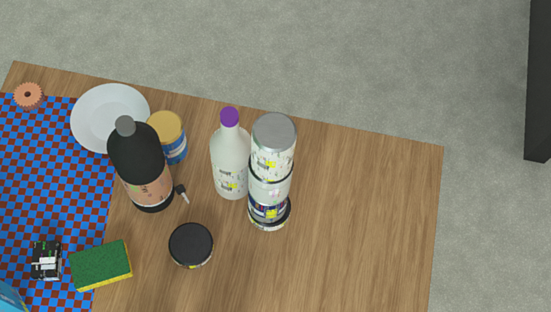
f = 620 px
What's the distance from my viewpoint to the can near (191,245), in centimeters?
Answer:
117.0cm
please estimate depth for the gear near (28,96)
Report lengths in centimeters.
Answer:
131.8cm
I need to know which of point (399,221) and the bottle near (230,156) is farther from the camera.
Answer:
Point (399,221)
Depth to the sponge near (100,265), please. Report lengths in centimeters.
Answer:
114.7cm
Let me check the distance from the gear near (28,96) to the bottle near (230,156). Report lengths in centimeters.
Answer:
53.1cm
Find the distance between point (285,250) and the camera. Report lengths in centimeters.
Answer:
121.0cm
The can near (191,245) to the sponge near (100,265), how far, in centimeters?
Answer:
17.0cm
